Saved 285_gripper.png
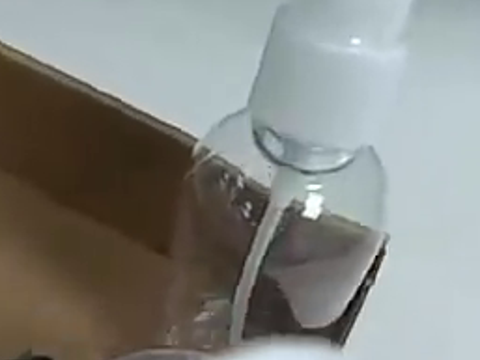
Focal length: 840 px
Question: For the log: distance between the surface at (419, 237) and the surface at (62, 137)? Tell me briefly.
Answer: 13 cm

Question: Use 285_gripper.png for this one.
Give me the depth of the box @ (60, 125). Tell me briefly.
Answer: Maybe 26 cm.

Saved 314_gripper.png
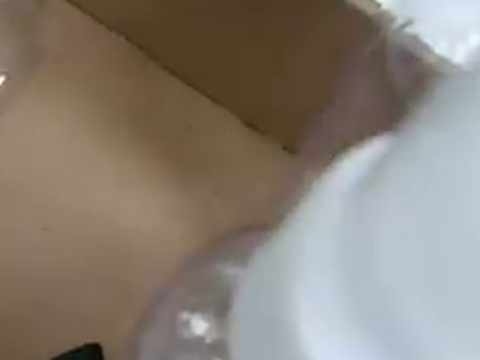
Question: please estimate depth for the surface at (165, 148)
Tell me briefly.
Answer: I'd estimate 22 cm.

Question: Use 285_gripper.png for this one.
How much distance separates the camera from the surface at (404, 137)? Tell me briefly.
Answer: About 34 cm.

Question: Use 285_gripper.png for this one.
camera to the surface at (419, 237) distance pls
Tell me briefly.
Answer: That's 30 cm.

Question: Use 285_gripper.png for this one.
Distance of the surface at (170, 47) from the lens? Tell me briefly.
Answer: Depth: 35 cm.

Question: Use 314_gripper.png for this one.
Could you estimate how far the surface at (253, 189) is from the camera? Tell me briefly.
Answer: 22 cm, roughly.

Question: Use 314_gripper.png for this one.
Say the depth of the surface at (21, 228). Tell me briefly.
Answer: Its depth is about 20 cm.

